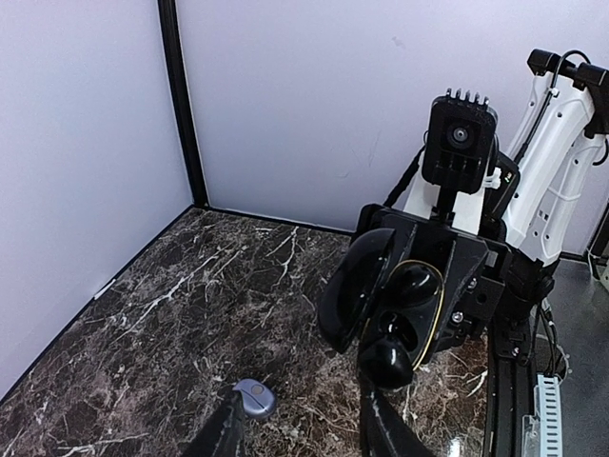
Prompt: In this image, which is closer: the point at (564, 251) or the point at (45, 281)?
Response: The point at (45, 281)

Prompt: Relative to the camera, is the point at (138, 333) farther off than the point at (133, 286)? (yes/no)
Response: No

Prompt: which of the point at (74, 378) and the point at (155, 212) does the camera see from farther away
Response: The point at (155, 212)

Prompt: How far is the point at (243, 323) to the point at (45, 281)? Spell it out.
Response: Fifteen inches

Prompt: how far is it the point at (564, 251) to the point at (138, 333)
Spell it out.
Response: Thirty-six inches

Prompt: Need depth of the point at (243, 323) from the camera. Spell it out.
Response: Twenty inches

